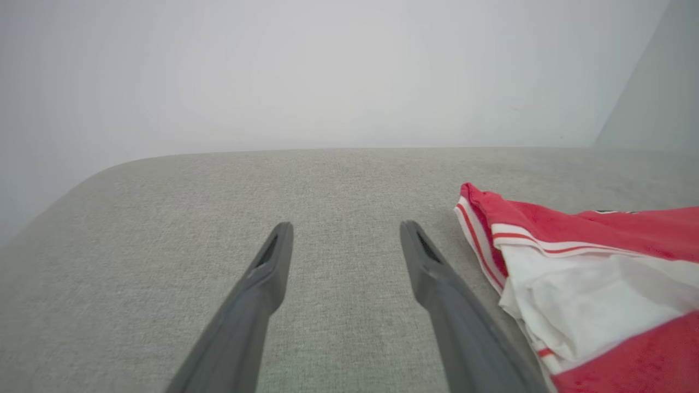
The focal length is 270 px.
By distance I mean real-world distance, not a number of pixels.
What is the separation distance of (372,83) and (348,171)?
0.26m

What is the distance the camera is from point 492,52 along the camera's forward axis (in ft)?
1.68

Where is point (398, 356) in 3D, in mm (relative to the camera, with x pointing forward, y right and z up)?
(160, 31, -104)

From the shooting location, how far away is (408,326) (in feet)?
0.57

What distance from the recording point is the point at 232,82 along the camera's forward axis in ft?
1.63

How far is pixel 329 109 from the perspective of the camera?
545mm

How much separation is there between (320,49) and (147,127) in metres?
0.37

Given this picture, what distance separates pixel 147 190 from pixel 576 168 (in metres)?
0.55

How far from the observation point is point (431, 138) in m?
0.60

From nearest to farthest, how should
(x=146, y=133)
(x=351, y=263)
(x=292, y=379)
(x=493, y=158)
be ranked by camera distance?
(x=292, y=379)
(x=351, y=263)
(x=493, y=158)
(x=146, y=133)

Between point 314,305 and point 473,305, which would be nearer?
point 473,305

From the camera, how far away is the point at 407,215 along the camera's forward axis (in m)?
0.26

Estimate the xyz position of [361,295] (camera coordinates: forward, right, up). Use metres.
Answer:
(0.192, 0.010, -0.079)

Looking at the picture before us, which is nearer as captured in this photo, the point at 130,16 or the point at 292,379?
the point at 292,379

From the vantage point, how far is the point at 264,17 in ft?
1.43

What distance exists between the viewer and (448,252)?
0.22m

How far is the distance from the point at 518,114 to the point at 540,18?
0.19 meters

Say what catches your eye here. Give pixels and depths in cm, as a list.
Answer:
- pale wall [327,70]: 50.3 cm
